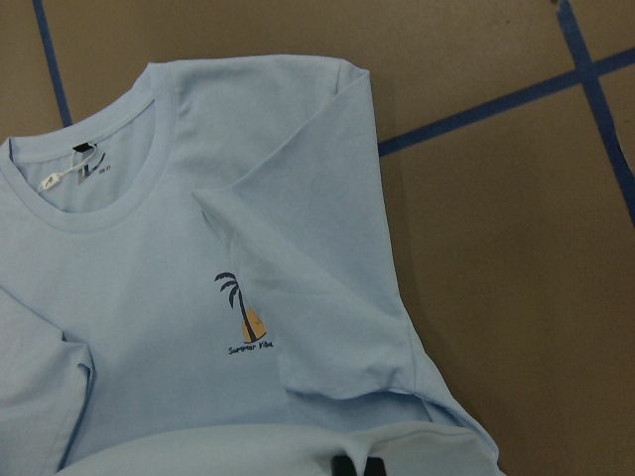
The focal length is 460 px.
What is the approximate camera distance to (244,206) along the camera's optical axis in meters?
0.36

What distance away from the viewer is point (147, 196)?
1.248 feet

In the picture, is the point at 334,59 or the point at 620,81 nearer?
the point at 620,81

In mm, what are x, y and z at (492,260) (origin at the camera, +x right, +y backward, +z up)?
(116, -307, -16)

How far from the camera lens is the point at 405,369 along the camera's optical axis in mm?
300

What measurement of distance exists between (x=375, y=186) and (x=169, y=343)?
207 millimetres

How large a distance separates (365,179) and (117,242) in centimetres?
21.6

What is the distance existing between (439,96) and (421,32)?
4.9 cm

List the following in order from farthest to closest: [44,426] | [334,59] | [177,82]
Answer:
[44,426] → [177,82] → [334,59]

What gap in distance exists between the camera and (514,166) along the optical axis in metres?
0.30

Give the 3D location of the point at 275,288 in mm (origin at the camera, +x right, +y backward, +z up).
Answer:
(-33, -346, -39)

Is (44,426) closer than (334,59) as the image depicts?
No

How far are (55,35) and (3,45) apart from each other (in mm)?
62

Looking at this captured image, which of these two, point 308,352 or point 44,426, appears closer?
point 308,352

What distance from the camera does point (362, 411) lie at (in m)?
0.33

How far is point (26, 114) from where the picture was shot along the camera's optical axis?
422 millimetres

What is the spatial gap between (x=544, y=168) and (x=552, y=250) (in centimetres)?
5.4

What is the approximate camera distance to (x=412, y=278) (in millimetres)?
322

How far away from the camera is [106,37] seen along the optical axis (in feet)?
1.31

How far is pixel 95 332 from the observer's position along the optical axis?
0.39 meters

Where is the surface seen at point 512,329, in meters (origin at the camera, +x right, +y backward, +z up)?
(0.128, -0.303, -0.062)

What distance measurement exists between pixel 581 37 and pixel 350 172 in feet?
0.57

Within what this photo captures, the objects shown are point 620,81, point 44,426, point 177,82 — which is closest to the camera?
point 620,81
